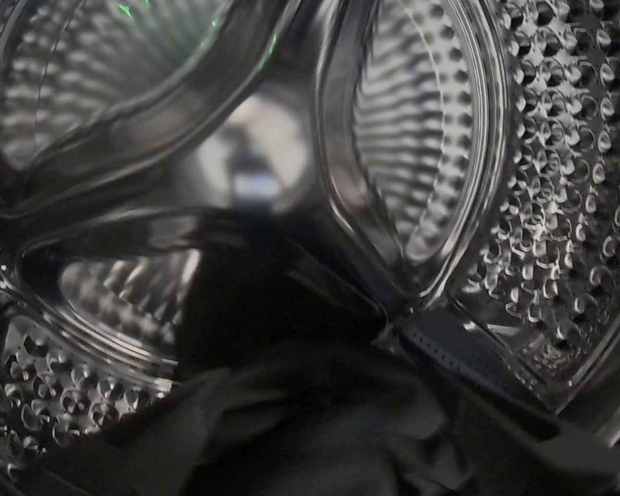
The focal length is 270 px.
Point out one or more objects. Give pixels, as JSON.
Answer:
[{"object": "steel drum", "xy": [575, 105]}]

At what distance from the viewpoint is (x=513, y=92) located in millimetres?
194

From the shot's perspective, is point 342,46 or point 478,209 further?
point 478,209

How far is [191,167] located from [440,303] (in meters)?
0.286

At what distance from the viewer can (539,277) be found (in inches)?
7.89

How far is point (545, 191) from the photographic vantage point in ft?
0.642

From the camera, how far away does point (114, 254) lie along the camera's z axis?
190 mm

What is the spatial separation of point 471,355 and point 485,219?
0.146 meters

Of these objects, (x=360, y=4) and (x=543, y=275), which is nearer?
(x=360, y=4)

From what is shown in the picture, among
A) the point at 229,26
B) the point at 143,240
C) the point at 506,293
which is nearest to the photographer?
the point at 229,26

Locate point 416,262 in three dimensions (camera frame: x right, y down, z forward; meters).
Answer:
(0.117, 0.017, 0.284)

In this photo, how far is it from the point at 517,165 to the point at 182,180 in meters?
0.301

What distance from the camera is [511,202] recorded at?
0.757 ft

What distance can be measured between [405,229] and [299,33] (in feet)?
0.645

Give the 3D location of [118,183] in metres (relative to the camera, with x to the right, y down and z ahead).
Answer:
(-0.133, -0.043, 0.161)

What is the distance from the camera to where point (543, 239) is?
199 millimetres

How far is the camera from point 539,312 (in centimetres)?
19.5

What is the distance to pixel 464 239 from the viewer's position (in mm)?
278
